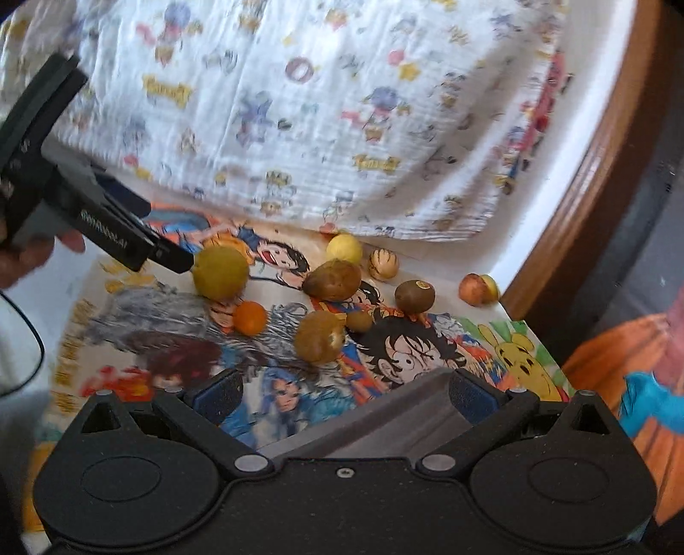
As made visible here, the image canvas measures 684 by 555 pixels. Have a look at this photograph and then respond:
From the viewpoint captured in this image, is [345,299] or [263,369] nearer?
[263,369]

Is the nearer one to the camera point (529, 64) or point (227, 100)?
point (227, 100)

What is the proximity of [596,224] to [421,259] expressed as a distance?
0.440 meters

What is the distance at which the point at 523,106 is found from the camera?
17.60 inches

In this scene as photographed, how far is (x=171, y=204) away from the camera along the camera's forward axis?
1.311 ft

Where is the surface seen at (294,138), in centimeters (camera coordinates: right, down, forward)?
(-6.6, -20.0, 37.5)

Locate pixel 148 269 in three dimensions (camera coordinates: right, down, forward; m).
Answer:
(-0.193, -0.024, 0.272)

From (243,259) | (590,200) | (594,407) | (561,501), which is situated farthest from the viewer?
(590,200)

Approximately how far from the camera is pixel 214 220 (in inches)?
16.86

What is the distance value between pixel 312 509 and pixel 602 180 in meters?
0.751

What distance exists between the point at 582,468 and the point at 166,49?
471 millimetres

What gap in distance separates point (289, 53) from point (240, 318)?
0.318m

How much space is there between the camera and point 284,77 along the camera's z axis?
322 millimetres

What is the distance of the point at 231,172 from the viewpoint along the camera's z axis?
0.373m

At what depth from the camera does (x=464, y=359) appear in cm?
42.5

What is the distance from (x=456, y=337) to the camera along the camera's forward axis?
1.540ft

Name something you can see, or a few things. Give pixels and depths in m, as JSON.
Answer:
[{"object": "striped round fruit", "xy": [383, 264], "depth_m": 0.500}, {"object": "pear", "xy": [220, 272], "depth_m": 0.280}]

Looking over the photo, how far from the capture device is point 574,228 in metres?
0.539
